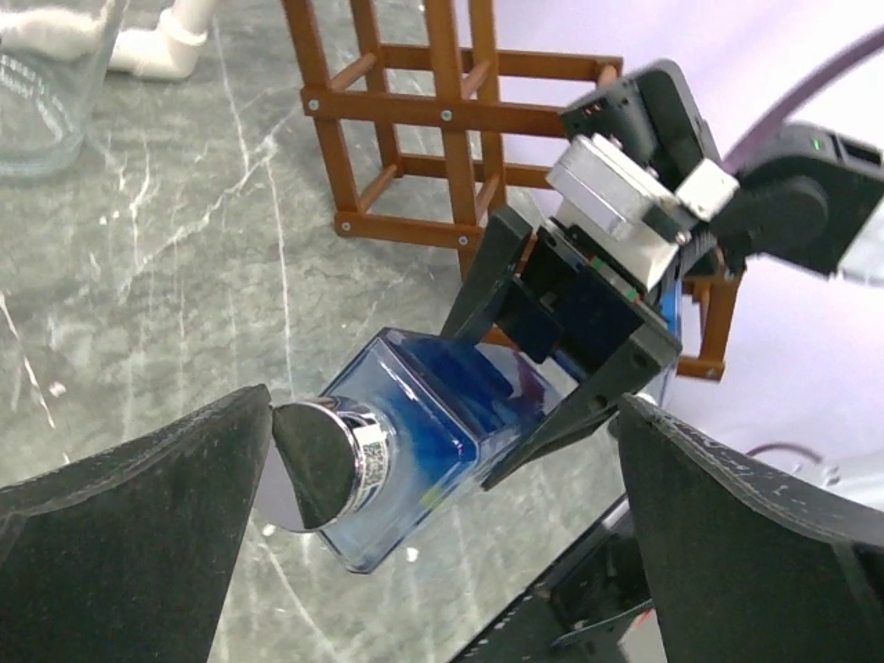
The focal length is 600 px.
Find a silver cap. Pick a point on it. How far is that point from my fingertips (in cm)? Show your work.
Where the fingertips would meet: at (443, 405), depth ≈ 14.9 cm
Silver cap: at (325, 473), depth ≈ 14.7 cm
Ahead = object depth - fingertip depth = 14.7 - 14.9 = -0.2 cm
Right of the fingertips ≈ -2.9 cm
Down from the fingertips ≈ 1.6 cm
Straight-line distance = √(ahead² + right² + down²) = √((-0.2)² + (-2.9)² + 1.6²) = 3.3 cm
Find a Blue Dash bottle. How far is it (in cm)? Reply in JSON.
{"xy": [431, 404], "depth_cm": 18.1}
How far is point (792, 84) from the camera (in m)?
0.64
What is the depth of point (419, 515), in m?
0.18
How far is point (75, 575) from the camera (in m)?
0.07
